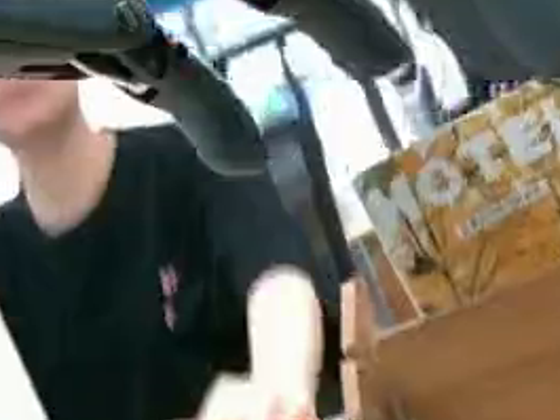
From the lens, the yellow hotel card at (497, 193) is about 203 millimetres away.
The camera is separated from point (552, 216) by 202 millimetres.
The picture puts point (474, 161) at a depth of 203 millimetres.
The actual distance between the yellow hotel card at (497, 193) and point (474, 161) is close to 9 millimetres.
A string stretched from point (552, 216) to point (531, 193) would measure 7 millimetres.
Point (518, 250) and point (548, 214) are 10 millimetres apart.
